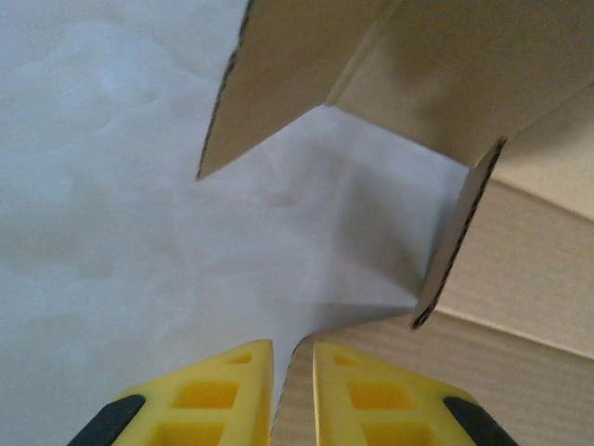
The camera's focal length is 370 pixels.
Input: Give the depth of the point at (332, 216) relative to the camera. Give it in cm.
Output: Its depth is about 12.1 centimeters.
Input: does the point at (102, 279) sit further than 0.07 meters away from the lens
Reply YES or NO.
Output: YES.
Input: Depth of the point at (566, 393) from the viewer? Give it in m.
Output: Somewhere near 0.139 meters.
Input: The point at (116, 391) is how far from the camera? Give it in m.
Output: Its depth is about 0.096 meters.
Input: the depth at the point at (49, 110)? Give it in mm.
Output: Around 100 millimeters.
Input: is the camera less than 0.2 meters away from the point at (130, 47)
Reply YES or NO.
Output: YES.
